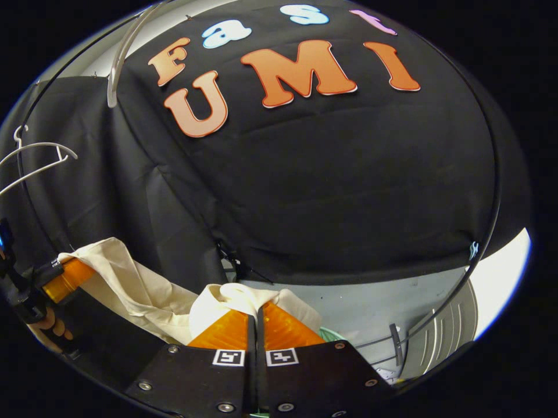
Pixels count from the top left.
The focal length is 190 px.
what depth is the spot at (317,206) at Somewhere near 84.0 cm.
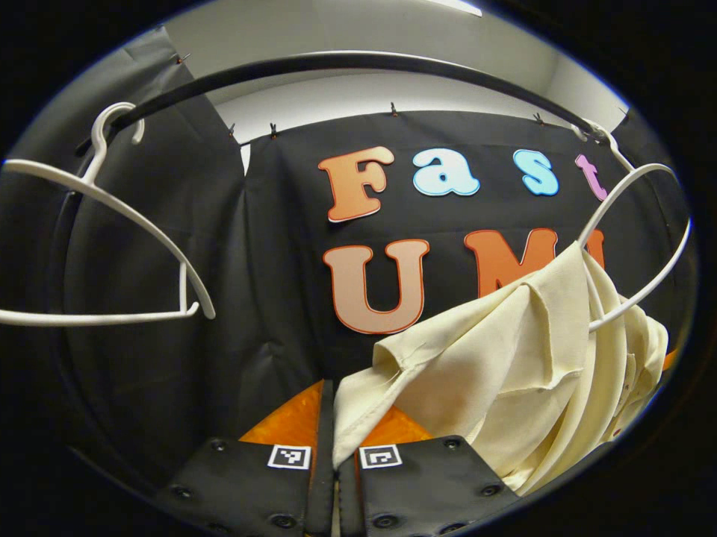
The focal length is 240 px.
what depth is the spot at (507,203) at Somewhere near 62.5 cm.
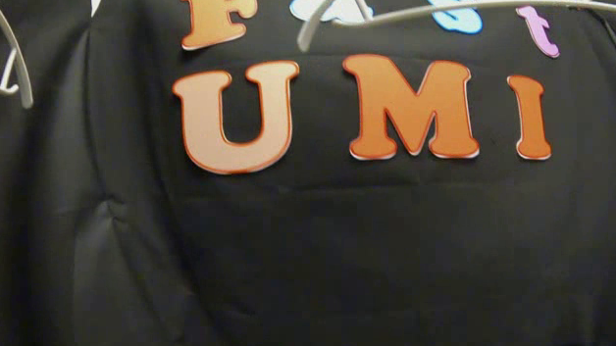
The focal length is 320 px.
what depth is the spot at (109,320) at Somewhere near 54.6 cm.
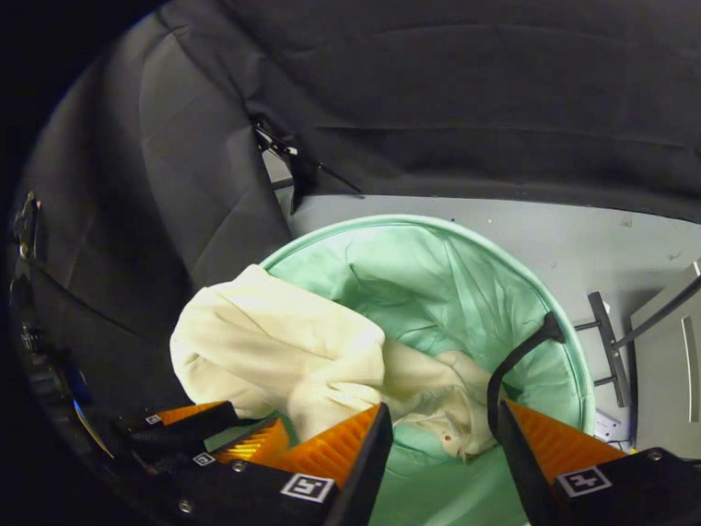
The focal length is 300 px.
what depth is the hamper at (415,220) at Somewhere near 28.4 cm.
